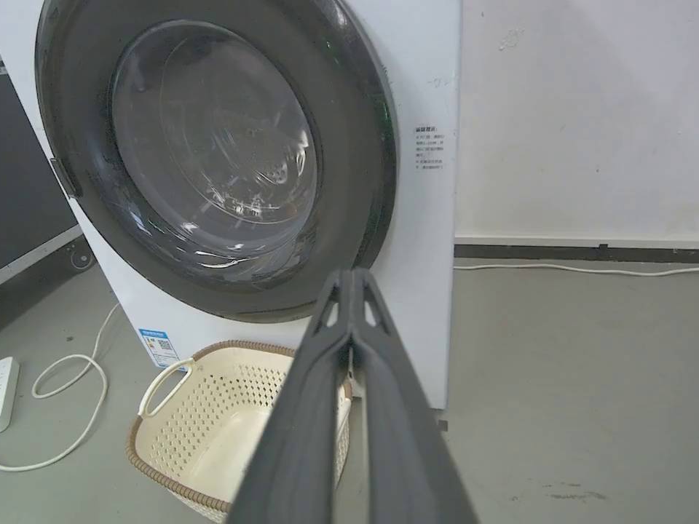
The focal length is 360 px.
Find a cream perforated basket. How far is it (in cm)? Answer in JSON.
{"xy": [194, 437], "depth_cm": 61.1}
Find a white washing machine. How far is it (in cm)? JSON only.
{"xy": [245, 118], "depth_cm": 46.0}
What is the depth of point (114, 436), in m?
0.68
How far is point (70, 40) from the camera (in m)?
0.41
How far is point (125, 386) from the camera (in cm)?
78.4
